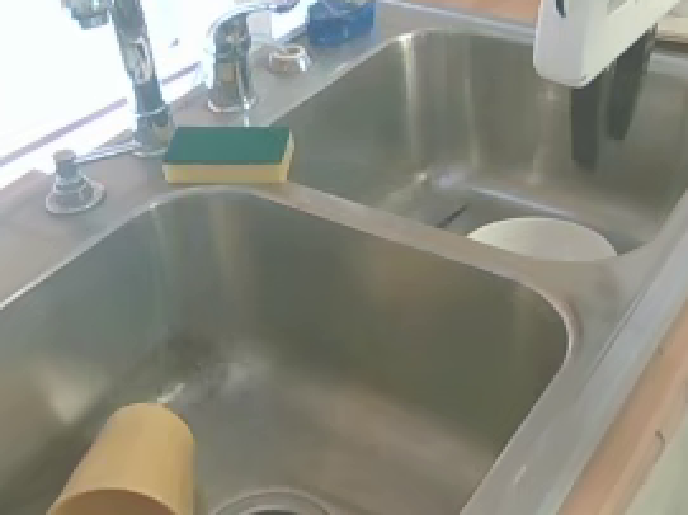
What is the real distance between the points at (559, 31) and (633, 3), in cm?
7.6
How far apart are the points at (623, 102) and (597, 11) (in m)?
0.161
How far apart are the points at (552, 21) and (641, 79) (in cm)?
15.6
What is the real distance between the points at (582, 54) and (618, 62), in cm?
14.0
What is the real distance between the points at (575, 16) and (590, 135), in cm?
12.8
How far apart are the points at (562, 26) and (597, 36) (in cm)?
2.8
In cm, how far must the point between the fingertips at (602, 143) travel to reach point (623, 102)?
3.5
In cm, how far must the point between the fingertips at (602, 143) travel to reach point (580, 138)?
4.3
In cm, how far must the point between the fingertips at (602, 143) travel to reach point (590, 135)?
4.7
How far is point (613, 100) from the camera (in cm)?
76.6
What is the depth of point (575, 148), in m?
0.730
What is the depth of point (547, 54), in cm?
62.8
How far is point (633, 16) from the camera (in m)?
0.669
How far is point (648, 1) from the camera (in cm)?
68.4
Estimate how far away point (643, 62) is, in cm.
73.8
